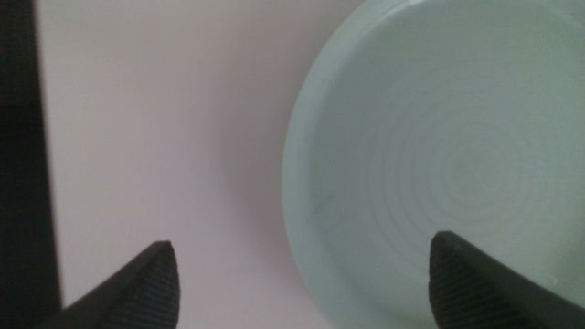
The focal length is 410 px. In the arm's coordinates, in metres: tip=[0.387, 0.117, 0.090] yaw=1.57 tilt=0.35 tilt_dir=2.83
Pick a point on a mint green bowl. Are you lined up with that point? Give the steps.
Mint green bowl: at (435, 138)
Where the gripper would land: (289, 223)
Offset right in the image ~ 0.068 m
Offset up in the image ~ 0.034 m
Image right, in the arm's axes = (cos(yaw), sin(yaw)) = (cos(1.57), sin(1.57)) = (0.001, 1.000)
Image up, in the arm's axes = (-sin(yaw), cos(yaw)) = (-1.000, 0.001)
Move = offset right * image right + offset up * image up = 0.068 * (0.001, 1.000) + 0.034 * (-1.000, 0.001) = (-0.034, 0.068) m
Target = tip + move = (0.387, 0.117) + (-0.034, 0.068) = (0.353, 0.185) m
Length of the move = sqrt((-0.034)**2 + 0.068**2) = 0.076 m
Lined up (within 0.02 m)? 0.076 >= 0.02, so no
